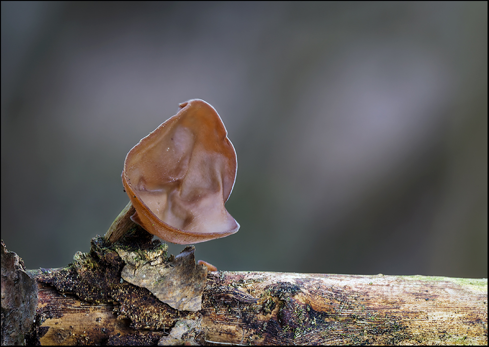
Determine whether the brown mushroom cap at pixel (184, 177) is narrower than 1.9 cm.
No.
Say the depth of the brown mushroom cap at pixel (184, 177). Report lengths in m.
0.138
